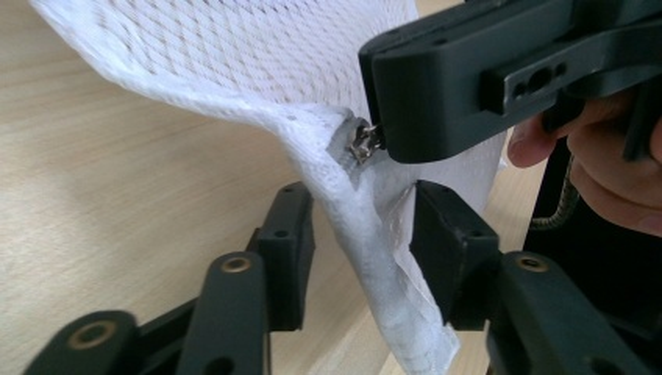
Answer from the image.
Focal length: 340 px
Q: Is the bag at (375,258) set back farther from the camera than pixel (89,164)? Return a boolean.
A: False
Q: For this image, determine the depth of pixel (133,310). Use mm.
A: 103 mm
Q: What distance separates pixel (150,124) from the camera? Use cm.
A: 12.5 cm
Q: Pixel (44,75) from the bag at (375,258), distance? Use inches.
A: 4.7 in
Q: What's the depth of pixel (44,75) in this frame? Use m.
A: 0.108 m
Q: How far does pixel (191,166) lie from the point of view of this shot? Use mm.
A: 130 mm
